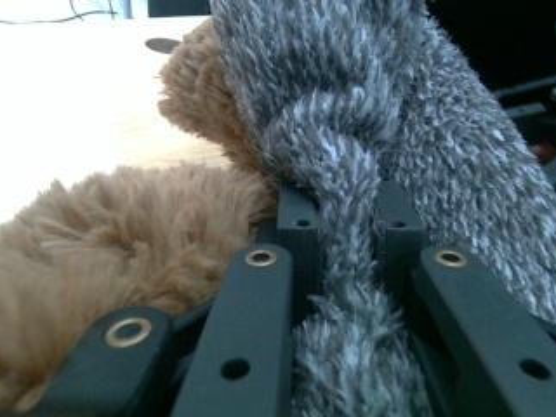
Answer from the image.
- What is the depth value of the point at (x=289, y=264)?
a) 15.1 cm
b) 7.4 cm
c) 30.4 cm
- b) 7.4 cm
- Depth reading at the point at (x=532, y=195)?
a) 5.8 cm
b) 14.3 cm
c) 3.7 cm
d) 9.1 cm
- d) 9.1 cm
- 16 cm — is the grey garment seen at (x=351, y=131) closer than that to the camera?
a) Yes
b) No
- a) Yes
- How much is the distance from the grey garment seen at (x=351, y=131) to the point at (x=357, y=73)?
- 1.4 cm
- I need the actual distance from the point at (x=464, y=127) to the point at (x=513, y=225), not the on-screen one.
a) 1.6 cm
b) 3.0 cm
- b) 3.0 cm
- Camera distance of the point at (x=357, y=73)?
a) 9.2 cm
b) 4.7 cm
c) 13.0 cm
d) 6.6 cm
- a) 9.2 cm
